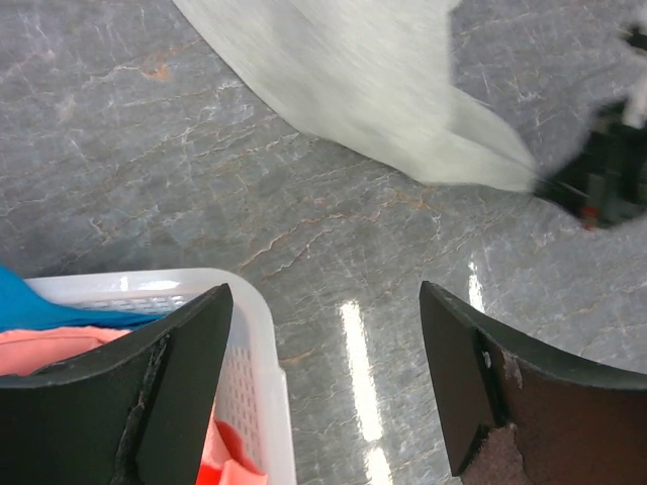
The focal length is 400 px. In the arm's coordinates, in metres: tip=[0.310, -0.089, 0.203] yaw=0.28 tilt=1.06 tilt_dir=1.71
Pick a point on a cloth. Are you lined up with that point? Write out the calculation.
Cloth: at (25, 310)
Spot straight below the gripper: (273, 302)
Error right in the picture ≈ -0.138 m
Error up in the picture ≈ -0.005 m
Picture right, in the arm's axes = (cos(yaw), sin(yaw)) = (cos(0.28), sin(0.28)) = (0.961, 0.276)
Picture up, in the arm's axes = (-sin(yaw), cos(yaw)) = (-0.276, 0.961)
Move = error right · picture right + error up · picture up = -0.138 · (0.961, 0.276) + (-0.005) · (-0.276, 0.961) = (-0.131, -0.043) m
Goal = tip + move = (0.310, -0.089) + (-0.131, -0.043) = (0.179, -0.132) m
Length of the move = √((-0.131)² + (-0.043)²) = 0.138 m
Lined up (within 0.02 m)? 0.138 ≥ 0.02, so no
